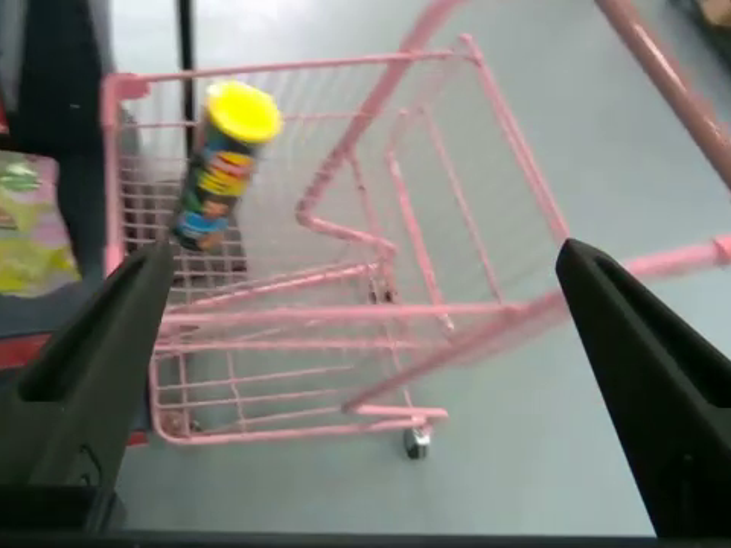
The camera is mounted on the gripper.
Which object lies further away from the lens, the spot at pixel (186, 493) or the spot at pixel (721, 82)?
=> the spot at pixel (721, 82)
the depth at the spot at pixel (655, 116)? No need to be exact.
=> 219 cm
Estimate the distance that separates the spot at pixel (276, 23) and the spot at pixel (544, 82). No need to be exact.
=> 108 cm
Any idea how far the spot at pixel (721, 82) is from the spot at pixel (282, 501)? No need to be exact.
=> 262 cm
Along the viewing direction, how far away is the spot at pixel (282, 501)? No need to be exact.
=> 105 cm
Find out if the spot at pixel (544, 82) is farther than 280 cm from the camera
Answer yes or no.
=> no
